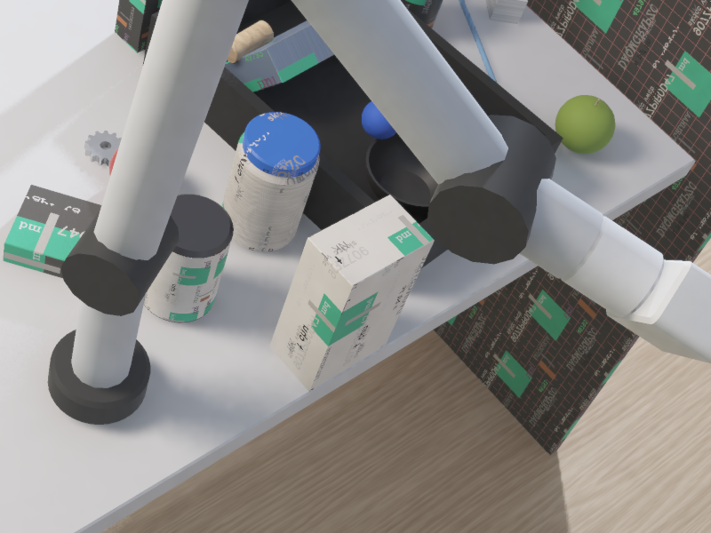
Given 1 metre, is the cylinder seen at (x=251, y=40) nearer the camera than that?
No

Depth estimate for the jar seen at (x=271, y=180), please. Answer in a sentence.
The distance from the camera to the jar seen at (x=271, y=180) is 1.26 metres.

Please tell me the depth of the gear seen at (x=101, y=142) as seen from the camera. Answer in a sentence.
From where the picture was taken, the gear seen at (x=101, y=142) is about 1.38 metres away.

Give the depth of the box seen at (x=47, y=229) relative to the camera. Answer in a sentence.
Measured from the camera, the box seen at (x=47, y=229) is 1.27 metres away.

